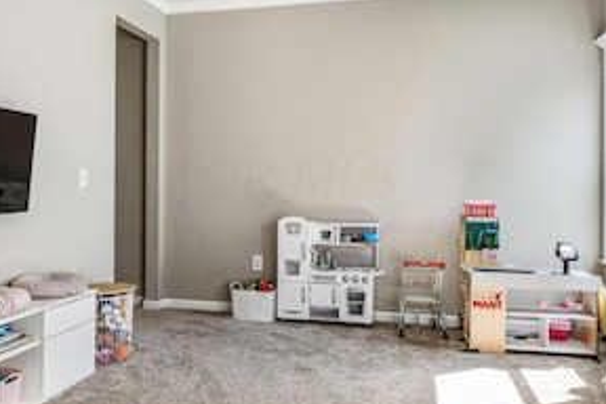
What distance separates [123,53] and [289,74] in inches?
58.8

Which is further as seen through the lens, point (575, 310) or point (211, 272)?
point (211, 272)

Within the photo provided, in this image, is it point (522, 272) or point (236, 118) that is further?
point (236, 118)

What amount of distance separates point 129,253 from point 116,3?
6.96 ft

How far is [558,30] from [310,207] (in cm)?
223

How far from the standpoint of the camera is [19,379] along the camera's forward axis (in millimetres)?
2719

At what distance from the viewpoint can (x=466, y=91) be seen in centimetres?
442

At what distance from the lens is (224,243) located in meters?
4.80

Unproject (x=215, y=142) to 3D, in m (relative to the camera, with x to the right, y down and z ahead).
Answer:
(-0.75, -0.51, 4.79)

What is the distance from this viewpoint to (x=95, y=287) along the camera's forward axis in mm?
3543

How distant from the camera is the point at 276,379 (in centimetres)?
320

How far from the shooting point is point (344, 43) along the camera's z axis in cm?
458

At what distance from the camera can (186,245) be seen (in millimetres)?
4860

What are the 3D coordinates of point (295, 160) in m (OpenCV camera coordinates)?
(-0.08, -0.34, 4.69)

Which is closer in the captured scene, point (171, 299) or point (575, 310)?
point (575, 310)

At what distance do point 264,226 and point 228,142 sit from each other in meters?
0.76

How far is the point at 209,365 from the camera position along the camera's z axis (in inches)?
134

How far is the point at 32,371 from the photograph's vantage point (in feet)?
9.02

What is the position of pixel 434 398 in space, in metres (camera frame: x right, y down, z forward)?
(0.64, 0.98, 3.01)

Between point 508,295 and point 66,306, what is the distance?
3022 millimetres

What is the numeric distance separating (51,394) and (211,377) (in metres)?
0.82
